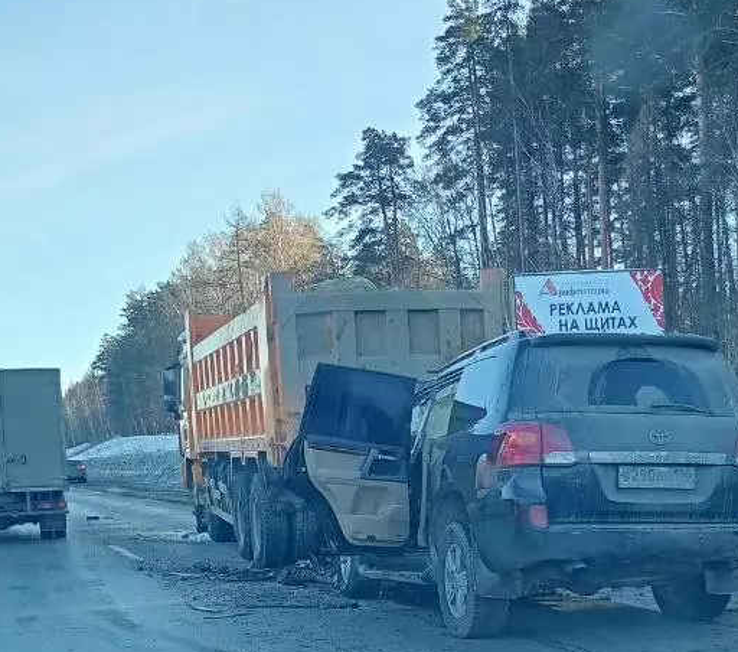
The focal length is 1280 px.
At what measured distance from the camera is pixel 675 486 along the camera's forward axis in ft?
27.2

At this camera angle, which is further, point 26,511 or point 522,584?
point 26,511

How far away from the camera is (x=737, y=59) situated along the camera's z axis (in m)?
34.5

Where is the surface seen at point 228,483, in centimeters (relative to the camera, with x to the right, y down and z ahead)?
(-190, 214, 1750)

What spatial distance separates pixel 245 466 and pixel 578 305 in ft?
16.1

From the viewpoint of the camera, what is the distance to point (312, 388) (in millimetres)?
11810

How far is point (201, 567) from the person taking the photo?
1561cm

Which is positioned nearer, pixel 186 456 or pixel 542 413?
pixel 542 413

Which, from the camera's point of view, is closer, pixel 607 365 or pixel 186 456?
pixel 607 365

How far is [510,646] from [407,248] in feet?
170

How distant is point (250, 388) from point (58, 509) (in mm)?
10183

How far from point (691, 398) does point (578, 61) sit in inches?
1352

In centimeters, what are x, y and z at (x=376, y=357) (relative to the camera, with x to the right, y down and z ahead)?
(9, 33, 1386)

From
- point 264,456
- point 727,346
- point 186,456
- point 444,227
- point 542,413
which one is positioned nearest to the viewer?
point 542,413

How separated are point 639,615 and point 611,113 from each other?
33.6m

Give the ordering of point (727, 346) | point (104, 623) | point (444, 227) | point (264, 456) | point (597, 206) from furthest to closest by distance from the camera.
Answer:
point (444, 227) → point (597, 206) → point (727, 346) → point (264, 456) → point (104, 623)

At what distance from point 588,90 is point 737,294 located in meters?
8.04

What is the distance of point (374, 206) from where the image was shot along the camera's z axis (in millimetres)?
60539

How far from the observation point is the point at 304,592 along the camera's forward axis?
12716mm

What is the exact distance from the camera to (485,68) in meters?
48.6

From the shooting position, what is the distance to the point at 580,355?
27.7 feet

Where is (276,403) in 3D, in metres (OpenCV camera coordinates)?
(-1.00, 0.83, 13.90)

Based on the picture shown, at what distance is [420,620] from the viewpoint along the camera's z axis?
10365mm
